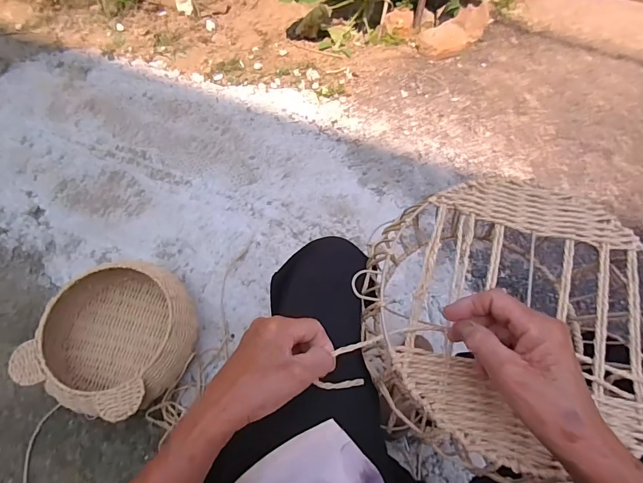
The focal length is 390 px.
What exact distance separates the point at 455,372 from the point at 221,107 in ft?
4.029

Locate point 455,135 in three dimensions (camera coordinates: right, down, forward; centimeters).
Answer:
(47.0, -37.5, 141.4)

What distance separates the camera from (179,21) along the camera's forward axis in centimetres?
162.4

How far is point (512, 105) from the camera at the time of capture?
5.174ft

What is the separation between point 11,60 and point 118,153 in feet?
2.252

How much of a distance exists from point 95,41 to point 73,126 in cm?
53.4

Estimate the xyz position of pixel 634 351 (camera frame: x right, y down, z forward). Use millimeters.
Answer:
(291, 103, 384)

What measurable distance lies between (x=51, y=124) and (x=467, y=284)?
1.352 metres

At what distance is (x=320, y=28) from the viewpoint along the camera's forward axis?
1.584 meters

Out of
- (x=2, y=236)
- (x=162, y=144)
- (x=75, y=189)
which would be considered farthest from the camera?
(x=162, y=144)

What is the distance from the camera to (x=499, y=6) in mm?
2038

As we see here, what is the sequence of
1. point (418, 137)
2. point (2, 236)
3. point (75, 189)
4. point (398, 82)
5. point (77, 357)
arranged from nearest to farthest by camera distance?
point (77, 357) → point (2, 236) → point (75, 189) → point (418, 137) → point (398, 82)

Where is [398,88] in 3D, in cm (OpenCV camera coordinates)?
(29.3, -59.0, 151.9)

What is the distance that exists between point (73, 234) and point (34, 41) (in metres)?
1.027

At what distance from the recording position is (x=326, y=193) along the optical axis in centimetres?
116.5

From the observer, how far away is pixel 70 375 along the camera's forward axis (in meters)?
0.782

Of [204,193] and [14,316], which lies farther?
[204,193]

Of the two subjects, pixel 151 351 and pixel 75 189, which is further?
pixel 75 189

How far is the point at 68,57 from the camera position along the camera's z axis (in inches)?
55.14

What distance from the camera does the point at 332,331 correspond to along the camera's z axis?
40.0 cm

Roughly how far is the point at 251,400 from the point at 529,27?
2293 millimetres

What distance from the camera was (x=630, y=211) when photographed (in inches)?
53.00

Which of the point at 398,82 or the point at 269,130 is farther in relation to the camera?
the point at 398,82
